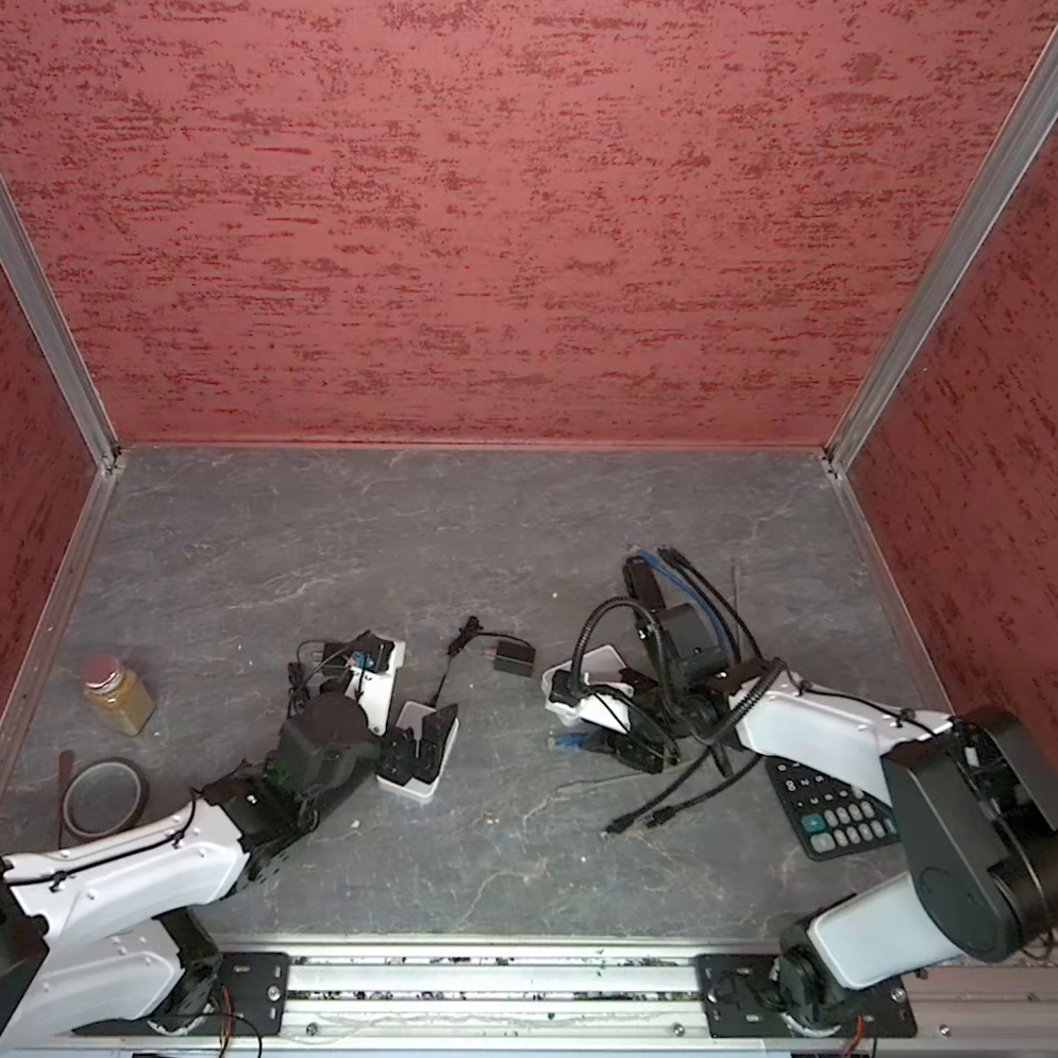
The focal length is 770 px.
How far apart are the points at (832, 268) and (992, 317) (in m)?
0.197
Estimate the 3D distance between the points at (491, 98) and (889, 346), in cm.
67.4
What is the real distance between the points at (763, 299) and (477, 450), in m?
0.470
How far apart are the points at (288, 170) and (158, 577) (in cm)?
56.2
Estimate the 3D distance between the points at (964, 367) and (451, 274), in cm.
68.2
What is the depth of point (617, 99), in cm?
85.6
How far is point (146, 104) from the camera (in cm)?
86.6
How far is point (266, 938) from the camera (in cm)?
79.5
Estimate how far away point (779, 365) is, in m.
1.158
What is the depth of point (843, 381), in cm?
118.0
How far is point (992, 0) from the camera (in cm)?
79.6
